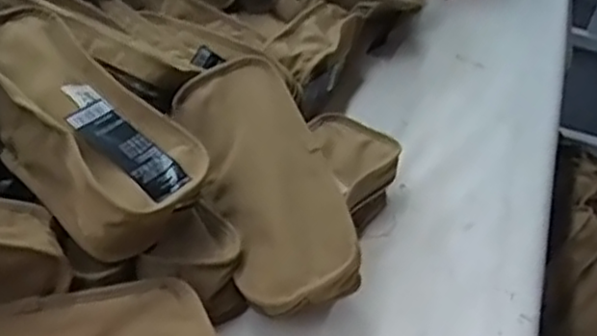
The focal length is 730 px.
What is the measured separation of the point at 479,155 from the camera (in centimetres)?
75.0

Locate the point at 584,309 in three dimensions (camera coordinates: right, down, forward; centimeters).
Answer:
(37.7, 18.7, 97.5)

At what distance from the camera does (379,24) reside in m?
0.929

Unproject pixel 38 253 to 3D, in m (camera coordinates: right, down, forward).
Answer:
(-0.151, 0.050, 0.417)

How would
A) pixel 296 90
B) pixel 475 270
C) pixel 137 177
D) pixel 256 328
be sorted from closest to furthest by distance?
pixel 137 177 → pixel 256 328 → pixel 475 270 → pixel 296 90

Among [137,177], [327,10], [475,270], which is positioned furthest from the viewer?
[327,10]

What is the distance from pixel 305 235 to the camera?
48.3cm

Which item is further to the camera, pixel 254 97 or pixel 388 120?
pixel 388 120

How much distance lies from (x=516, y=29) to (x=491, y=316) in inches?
25.83

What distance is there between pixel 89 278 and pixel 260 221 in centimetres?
12.0

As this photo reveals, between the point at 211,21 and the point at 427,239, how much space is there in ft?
1.017

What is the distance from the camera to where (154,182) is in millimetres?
451

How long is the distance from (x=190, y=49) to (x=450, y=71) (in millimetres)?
398

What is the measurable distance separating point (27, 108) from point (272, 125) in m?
0.168

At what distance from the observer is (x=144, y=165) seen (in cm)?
45.9

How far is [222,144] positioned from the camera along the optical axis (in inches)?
21.04

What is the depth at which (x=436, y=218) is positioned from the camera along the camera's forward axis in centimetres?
65.5

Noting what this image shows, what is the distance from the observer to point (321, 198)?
1.590 ft

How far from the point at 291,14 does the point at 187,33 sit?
21.3 centimetres

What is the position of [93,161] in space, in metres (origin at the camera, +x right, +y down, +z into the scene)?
(-0.127, -0.004, 0.445)

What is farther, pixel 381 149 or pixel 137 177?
pixel 381 149

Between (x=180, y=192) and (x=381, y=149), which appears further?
(x=381, y=149)

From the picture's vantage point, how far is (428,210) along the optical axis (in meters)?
0.666
